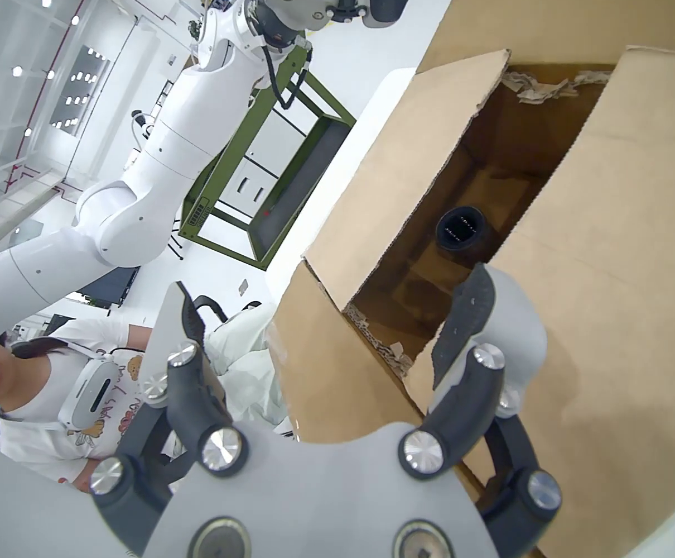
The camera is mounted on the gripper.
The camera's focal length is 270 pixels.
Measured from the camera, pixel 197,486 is 5.1 centimeters away.
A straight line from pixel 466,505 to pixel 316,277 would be 24.0 centimeters long.
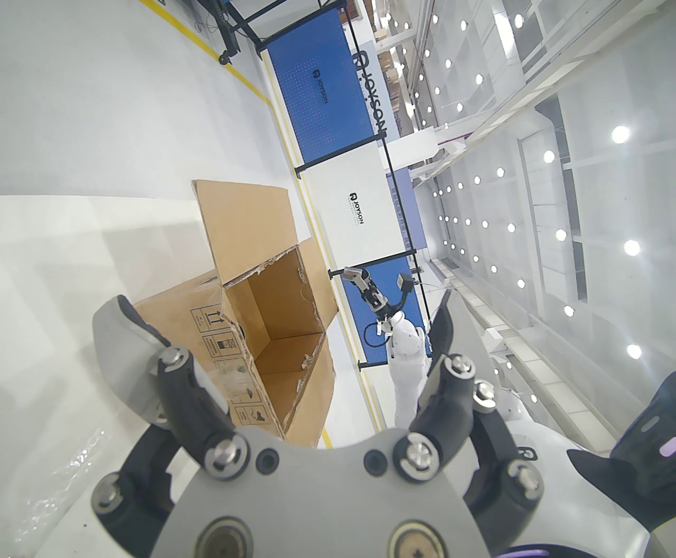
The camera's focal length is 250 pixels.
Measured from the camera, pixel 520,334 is 553.6 centimeters away.
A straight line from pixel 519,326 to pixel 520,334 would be 19.0 centimeters long.
